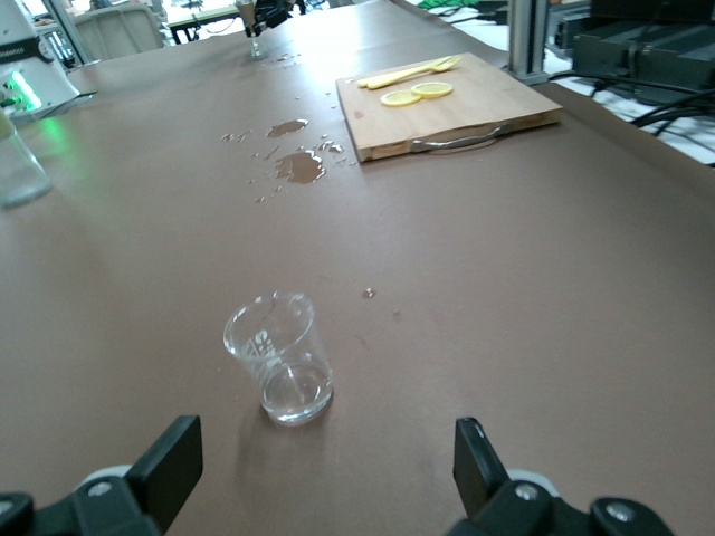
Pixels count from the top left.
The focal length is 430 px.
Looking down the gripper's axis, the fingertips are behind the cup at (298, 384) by 9.0 cm.
